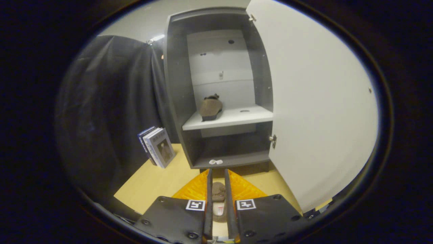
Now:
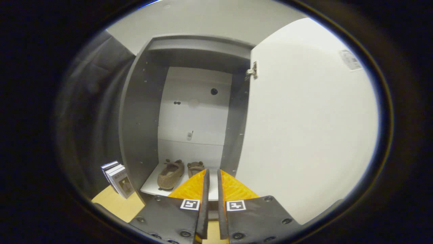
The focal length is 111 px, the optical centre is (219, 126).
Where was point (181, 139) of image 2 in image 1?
[214, 80]
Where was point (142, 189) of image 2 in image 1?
[185, 125]
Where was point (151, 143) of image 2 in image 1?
[188, 87]
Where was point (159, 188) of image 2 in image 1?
[202, 120]
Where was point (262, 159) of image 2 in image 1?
[283, 55]
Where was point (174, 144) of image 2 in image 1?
[209, 87]
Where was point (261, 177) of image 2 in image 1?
[289, 66]
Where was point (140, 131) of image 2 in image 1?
[178, 72]
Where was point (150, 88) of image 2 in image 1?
[178, 44]
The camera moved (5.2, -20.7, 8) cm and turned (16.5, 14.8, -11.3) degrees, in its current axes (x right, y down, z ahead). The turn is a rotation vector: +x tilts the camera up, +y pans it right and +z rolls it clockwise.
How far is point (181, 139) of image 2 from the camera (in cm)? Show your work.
Same point in image 1: (214, 80)
Lens distortion: too large to triangulate
Depth by eye ~ 54.7 cm
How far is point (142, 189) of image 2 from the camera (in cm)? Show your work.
Same point in image 1: (185, 125)
Lens distortion: too large to triangulate
Depth by eye ~ 26.6 cm
